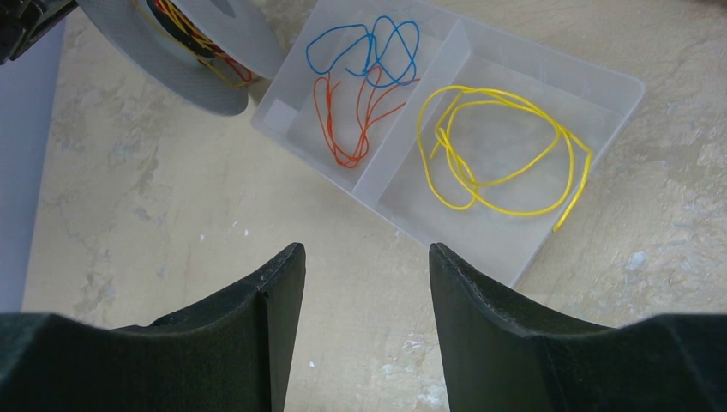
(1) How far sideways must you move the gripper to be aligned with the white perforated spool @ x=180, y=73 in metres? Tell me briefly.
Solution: Roughly 0.174m to the left.
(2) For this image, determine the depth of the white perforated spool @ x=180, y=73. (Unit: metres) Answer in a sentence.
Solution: That's 0.342m.
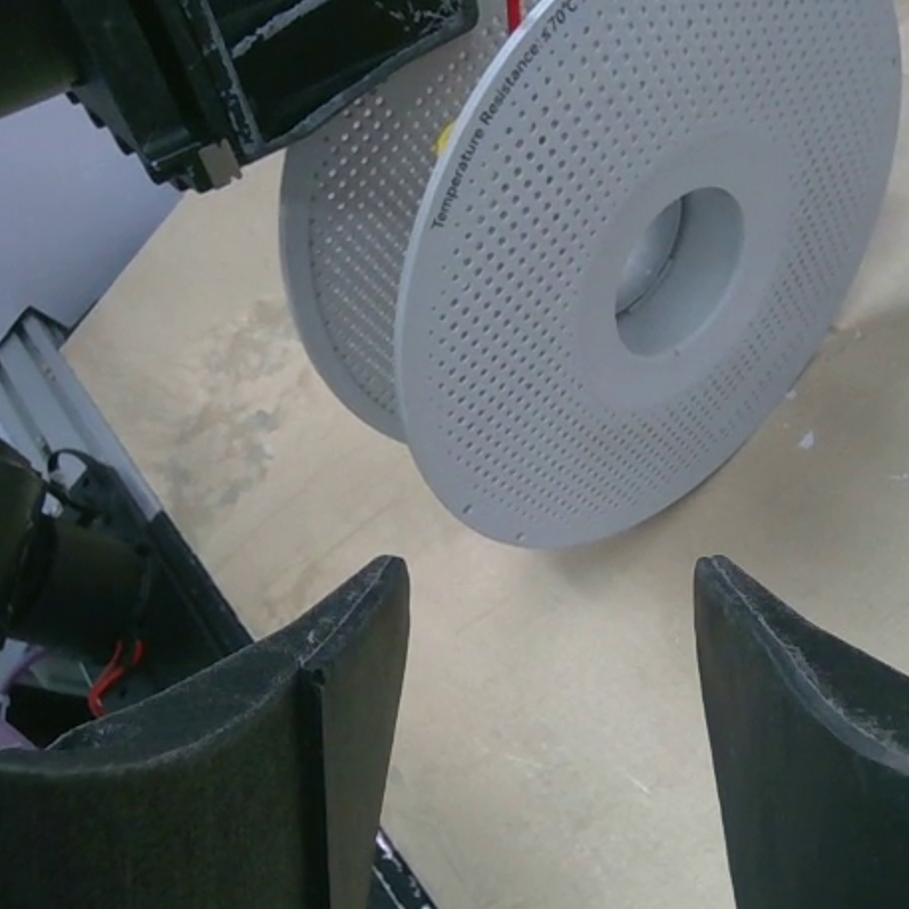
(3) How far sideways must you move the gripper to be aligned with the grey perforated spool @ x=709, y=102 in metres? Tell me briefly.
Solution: Roughly 0.039m to the right.
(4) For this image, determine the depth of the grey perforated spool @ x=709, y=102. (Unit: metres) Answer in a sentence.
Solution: That's 0.217m.
